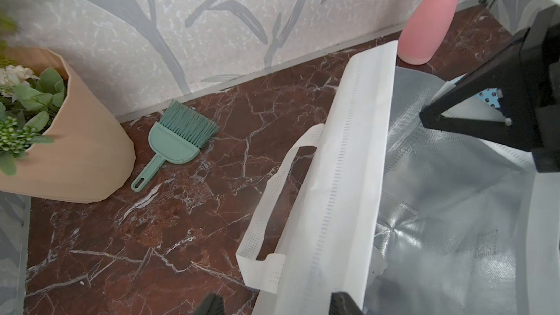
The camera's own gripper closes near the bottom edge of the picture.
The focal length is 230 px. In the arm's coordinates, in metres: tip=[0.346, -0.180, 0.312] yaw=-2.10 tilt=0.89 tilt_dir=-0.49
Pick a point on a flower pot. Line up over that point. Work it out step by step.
Flower pot: at (77, 169)
Going straight down, the gripper lands at: (284, 288)
Offset right in the picture ≈ -0.304 m
Offset up in the picture ≈ 0.153 m
Picture right, in the arm's axes = (cos(yaw), sin(yaw)) = (cos(-2.10), sin(-2.10)) = (-0.505, -0.863)
Picture up, in the arm's axes = (-sin(yaw), cos(yaw)) = (0.863, -0.505)
Move = offset right × picture right + offset up × picture up = -0.304 × (-0.505, -0.863) + 0.153 × (0.863, -0.505) = (0.286, 0.185) m
New position = tip + move = (0.346, -0.180) + (0.286, 0.185) = (0.632, 0.005) m
Length of the move = √(0.286² + 0.185²) = 0.341 m
Lined up before moving (within 0.02 m)? 0.341 ≥ 0.02, so no
